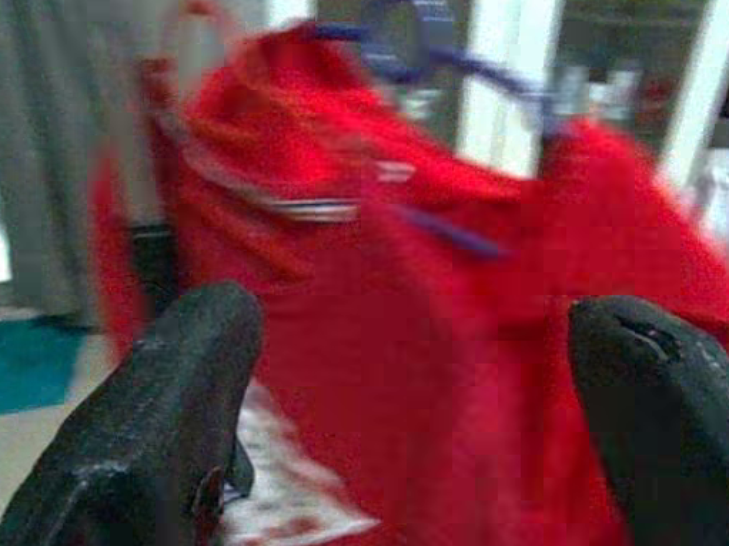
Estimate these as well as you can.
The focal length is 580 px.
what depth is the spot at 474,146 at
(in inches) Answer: It's roughly 35.3 inches from the lens.
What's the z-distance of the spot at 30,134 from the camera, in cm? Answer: Estimated at 99.0 centimetres.
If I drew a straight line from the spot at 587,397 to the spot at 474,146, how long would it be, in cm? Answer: They're about 84.2 centimetres apart.
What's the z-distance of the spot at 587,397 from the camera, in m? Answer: The depth is 0.095 metres.
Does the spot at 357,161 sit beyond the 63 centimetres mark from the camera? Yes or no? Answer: No.
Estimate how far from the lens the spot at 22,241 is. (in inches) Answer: Around 42.5 inches.
